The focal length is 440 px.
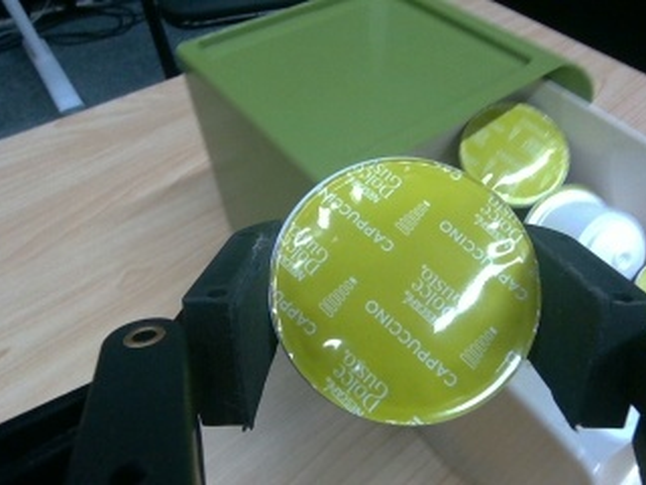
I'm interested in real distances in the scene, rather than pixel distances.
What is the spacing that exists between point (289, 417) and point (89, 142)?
10.90 inches

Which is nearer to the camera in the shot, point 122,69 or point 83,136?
point 83,136

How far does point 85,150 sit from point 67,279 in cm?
12.5

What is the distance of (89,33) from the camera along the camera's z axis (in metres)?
1.686

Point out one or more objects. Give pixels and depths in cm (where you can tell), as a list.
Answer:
- capsule (402, 289)
- green lid (364, 71): 19.9 cm

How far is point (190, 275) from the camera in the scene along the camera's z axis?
0.283 meters

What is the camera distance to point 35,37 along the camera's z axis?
1544mm

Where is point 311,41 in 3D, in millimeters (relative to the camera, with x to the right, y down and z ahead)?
(-5, -100, 219)

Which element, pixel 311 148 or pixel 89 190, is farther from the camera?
pixel 89 190

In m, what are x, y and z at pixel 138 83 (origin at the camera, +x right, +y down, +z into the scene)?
(-0.610, -0.527, 1.504)

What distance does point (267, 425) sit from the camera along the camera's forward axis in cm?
22.5

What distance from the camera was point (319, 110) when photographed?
0.180m

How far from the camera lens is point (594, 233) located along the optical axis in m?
0.174

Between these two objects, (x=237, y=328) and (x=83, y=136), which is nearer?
(x=237, y=328)

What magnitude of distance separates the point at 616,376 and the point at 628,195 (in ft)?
0.542

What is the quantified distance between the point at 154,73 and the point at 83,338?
1.487 metres

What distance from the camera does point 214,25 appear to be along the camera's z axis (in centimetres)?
102.3

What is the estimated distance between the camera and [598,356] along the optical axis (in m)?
0.067
